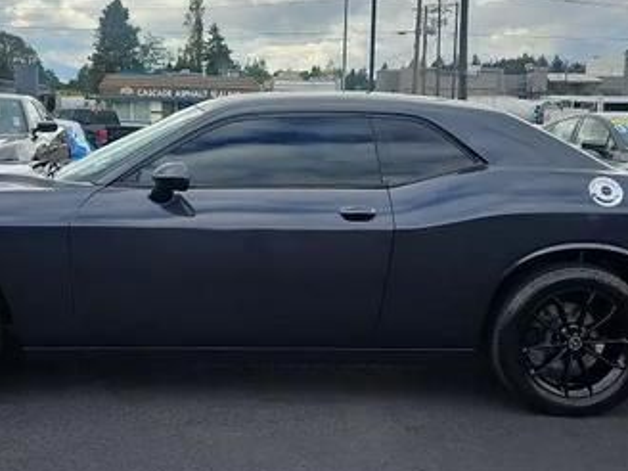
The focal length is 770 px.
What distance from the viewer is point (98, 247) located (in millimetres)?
3553

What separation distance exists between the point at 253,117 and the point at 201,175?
392mm

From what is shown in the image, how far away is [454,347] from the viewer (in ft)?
12.5

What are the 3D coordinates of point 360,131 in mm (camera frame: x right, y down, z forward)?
(228, -515, 3816)

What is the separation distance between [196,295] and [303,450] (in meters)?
0.87

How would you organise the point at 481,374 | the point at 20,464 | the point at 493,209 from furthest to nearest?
the point at 481,374, the point at 493,209, the point at 20,464

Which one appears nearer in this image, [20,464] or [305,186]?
[20,464]

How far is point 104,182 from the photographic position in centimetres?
367

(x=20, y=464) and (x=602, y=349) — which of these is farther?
(x=602, y=349)

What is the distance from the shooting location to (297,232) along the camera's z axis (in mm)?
3591

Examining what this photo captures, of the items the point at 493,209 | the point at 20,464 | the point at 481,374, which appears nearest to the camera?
the point at 20,464

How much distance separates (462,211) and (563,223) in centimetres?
48

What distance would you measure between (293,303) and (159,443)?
88cm

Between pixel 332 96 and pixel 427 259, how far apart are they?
98 cm

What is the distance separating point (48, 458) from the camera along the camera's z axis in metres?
3.17

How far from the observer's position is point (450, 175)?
379cm

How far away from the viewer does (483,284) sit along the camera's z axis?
12.2 feet

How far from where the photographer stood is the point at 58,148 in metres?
8.36

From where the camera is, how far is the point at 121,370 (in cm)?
417

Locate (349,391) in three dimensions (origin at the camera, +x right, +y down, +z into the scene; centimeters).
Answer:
(18, 80, 400)

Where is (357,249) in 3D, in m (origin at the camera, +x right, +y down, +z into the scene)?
(0.20, 0.07, 3.62)

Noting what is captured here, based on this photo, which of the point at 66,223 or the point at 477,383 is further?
the point at 477,383

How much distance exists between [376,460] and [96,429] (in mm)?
1252
